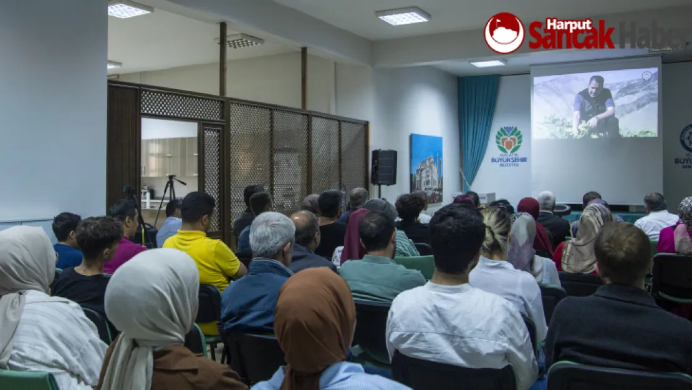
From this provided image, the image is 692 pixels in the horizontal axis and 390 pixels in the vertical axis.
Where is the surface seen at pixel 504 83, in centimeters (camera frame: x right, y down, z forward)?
(331, -232, 1146)

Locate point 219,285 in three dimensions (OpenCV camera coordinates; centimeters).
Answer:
(-73, 52, 314)

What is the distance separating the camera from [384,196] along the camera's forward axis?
935 cm

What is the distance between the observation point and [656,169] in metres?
9.37

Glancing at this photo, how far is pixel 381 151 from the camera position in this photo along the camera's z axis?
350 inches

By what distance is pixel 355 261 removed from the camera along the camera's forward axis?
8.28 ft

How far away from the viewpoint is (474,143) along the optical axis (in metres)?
11.7

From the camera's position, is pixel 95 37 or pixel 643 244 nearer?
pixel 643 244

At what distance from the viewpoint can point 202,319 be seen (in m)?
2.94

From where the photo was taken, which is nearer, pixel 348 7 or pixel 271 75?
pixel 348 7

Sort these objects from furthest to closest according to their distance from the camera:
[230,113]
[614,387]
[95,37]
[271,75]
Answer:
[271,75], [230,113], [95,37], [614,387]

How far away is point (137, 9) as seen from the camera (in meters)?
6.53

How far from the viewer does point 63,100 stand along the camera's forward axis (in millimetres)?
4602

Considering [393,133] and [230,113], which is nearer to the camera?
[230,113]

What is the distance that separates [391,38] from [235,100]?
3.28 meters

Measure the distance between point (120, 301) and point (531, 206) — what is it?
14.0 feet

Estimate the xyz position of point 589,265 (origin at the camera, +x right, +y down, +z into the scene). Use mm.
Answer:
(1505, 436, 3383)

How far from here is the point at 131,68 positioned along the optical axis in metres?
10.3

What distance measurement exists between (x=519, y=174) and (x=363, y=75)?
14.3 feet

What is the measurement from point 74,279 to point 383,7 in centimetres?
571

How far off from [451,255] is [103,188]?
3953 millimetres

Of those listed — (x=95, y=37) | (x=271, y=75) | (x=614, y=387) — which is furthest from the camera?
(x=271, y=75)

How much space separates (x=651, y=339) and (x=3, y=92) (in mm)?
4523
